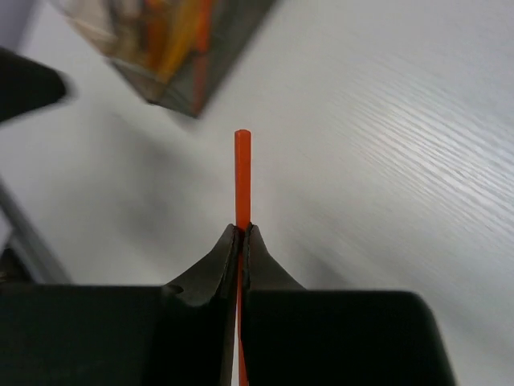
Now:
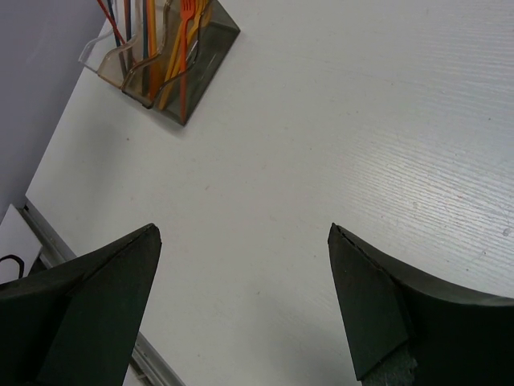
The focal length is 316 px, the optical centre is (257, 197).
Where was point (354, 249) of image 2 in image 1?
on the gripper
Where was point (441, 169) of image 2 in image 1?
out of view
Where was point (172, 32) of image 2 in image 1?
out of view
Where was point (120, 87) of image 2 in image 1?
[108, 53]
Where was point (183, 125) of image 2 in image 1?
[195, 116]
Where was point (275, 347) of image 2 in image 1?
out of view
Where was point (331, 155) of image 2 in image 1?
[420, 228]
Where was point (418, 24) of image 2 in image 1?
out of view
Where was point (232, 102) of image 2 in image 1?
[272, 100]
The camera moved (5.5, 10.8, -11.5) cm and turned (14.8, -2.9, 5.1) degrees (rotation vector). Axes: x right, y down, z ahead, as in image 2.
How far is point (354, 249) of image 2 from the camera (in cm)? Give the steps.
Match in image 1: it moves with the camera, so can't triangulate
Depth ≈ 11.2 cm
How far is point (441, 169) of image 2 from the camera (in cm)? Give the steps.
Match in image 1: out of view, so can't triangulate
Depth ≈ 26.2 cm
